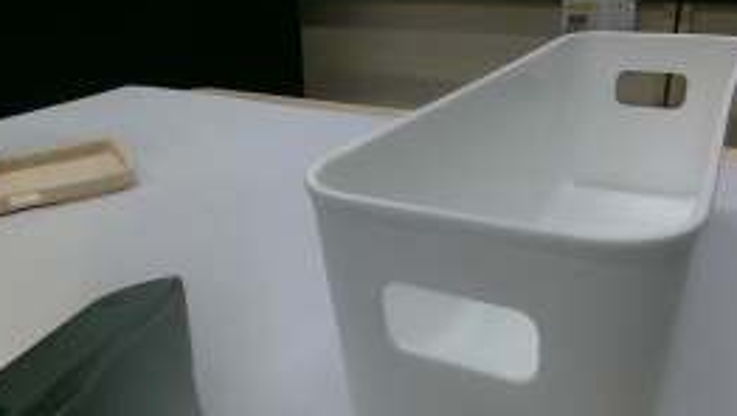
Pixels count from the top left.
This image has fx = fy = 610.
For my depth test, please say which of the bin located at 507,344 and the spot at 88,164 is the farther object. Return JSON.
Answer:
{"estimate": "spot at 88,164"}
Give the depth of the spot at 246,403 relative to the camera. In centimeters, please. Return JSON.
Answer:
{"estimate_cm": 22.7}
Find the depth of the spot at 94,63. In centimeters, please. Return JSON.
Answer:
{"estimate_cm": 162.9}
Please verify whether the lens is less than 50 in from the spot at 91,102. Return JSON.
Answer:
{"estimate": true}
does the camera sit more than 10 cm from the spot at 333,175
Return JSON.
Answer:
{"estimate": true}
